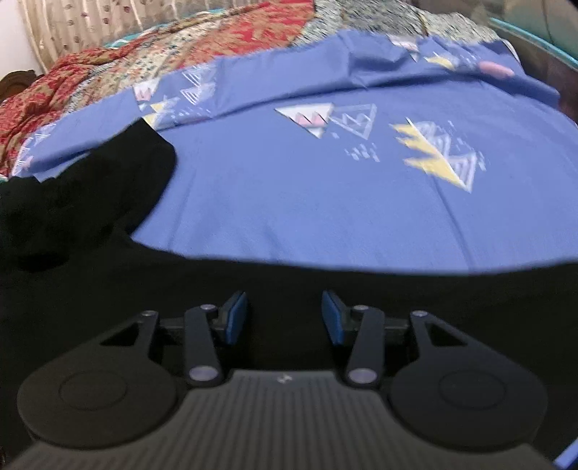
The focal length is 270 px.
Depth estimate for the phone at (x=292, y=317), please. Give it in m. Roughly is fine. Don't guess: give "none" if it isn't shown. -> none
